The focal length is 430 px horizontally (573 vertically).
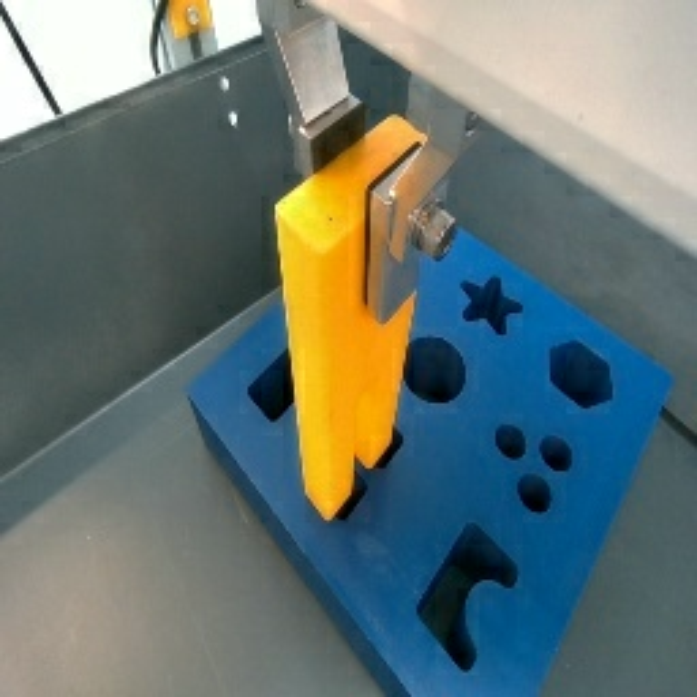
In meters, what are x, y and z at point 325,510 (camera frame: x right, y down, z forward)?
(-0.008, 0.065, 0.225)

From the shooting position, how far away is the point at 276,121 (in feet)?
1.12

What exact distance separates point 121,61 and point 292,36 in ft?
1.66

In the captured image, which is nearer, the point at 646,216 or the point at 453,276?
the point at 646,216

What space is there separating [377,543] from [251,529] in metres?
0.10

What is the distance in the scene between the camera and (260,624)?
25.2 cm

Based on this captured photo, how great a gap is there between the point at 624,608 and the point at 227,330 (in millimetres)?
320

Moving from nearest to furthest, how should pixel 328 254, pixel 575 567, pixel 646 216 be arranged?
1. pixel 646 216
2. pixel 328 254
3. pixel 575 567

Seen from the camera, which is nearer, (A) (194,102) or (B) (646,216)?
(B) (646,216)

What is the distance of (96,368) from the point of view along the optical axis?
0.32 metres

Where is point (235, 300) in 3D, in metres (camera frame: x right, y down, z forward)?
(-0.092, -0.031, 0.372)

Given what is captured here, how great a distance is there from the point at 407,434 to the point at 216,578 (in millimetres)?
137

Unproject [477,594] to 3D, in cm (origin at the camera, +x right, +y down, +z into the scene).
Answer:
(6.9, 9.3, 21.2)

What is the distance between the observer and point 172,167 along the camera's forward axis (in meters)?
0.31

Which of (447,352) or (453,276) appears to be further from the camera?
(453,276)

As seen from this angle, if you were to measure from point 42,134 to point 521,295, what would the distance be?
330 millimetres

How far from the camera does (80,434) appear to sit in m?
0.32

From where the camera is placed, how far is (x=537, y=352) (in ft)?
0.94

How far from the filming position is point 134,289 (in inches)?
12.44

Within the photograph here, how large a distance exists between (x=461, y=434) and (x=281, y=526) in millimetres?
114

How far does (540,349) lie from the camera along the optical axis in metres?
0.29

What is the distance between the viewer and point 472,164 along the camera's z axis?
0.41 metres

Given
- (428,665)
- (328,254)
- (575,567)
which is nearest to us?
(328,254)
